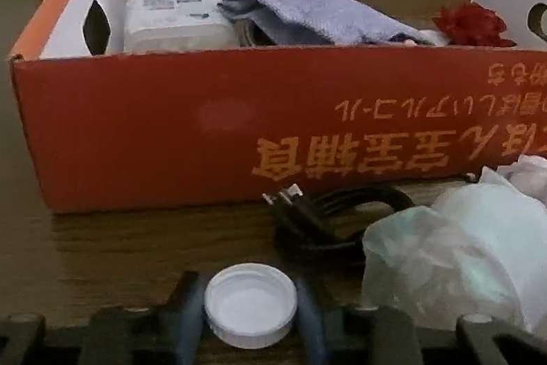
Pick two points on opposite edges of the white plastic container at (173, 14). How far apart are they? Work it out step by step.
True size ≈ 5.7 cm
Edges: (124, 22), (223, 14)
Size in pixels = √((223 − 124)² + (22 − 14)²) = 99 px
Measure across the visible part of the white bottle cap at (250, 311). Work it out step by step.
True size ≈ 2.7 cm
Edges: (250, 262), (250, 350)
Size in pixels = 350 − 262 = 88 px
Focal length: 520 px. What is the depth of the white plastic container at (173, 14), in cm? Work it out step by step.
Distance from the camera = focal length × true size / size in pixels = 520 × 5.7 / 99 = 29.9 cm
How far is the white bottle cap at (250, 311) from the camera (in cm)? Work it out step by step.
Distance from the camera = focal length × true size / size in pixels = 520 × 2.7 / 88 = 16.0 cm
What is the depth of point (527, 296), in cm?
12.3
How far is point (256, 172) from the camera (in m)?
0.206
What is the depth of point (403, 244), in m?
0.142
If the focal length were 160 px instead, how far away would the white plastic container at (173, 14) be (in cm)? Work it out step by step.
Distance from the camera = focal length × true size / size in pixels = 160 × 5.7 / 99 = 9.2 cm
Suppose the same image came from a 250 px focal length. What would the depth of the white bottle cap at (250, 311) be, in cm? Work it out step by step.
Distance from the camera = focal length × true size / size in pixels = 250 × 2.7 / 88 = 7.7 cm
